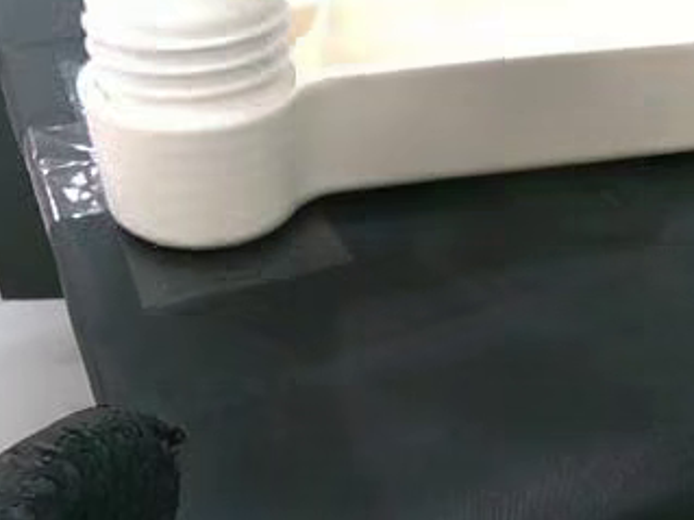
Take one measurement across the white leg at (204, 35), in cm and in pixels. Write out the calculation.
True span ≈ 4.3 cm
Edge pixels: (87, 37), (287, 34)
Apparent span = √((287 - 87)² + (37 - 34)²) = 200 px
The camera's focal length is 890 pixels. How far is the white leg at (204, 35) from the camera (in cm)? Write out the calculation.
Distance = focal length · true span / apparent span = 890 · 4.3 / 200 = 19.1 cm
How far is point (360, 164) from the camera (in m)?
0.222
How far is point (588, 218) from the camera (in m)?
0.226
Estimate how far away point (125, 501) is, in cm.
8.7
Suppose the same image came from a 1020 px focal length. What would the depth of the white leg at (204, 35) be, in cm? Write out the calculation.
Distance = focal length · true span / apparent span = 1020 · 4.3 / 200 = 21.9 cm
